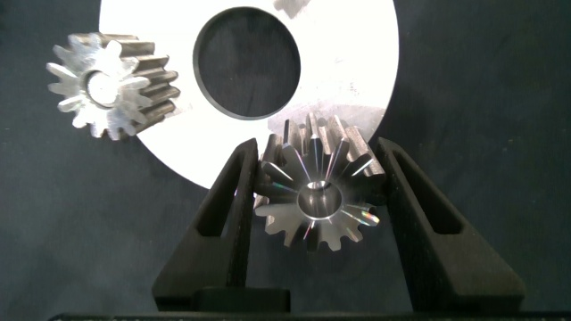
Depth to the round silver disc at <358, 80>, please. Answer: About 133 mm
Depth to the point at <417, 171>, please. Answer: About 97 mm
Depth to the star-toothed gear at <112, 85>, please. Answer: About 113 mm
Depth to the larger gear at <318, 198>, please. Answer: About 108 mm
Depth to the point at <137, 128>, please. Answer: About 120 mm
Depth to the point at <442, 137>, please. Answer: About 147 mm
